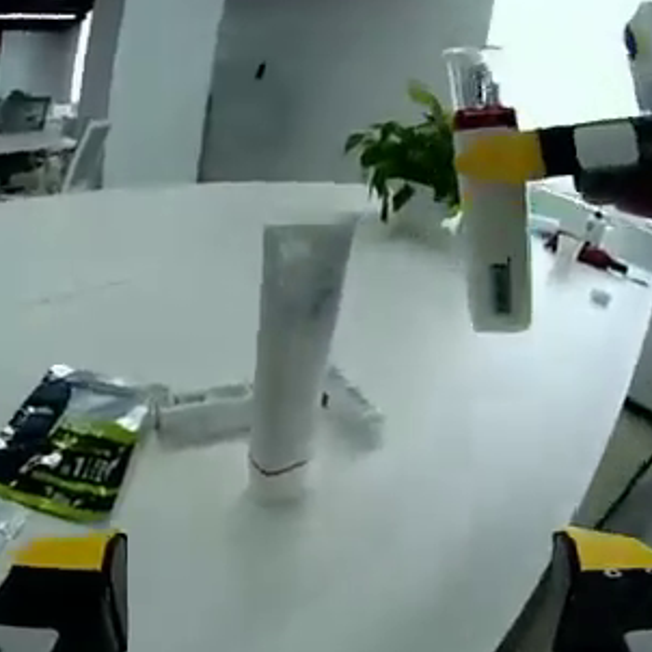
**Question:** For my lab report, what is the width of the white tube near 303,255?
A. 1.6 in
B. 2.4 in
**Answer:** A

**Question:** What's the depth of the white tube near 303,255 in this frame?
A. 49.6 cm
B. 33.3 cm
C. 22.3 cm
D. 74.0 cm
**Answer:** C

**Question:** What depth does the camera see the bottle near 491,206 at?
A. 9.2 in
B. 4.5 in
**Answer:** A

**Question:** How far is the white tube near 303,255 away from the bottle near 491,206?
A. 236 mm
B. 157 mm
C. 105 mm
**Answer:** C

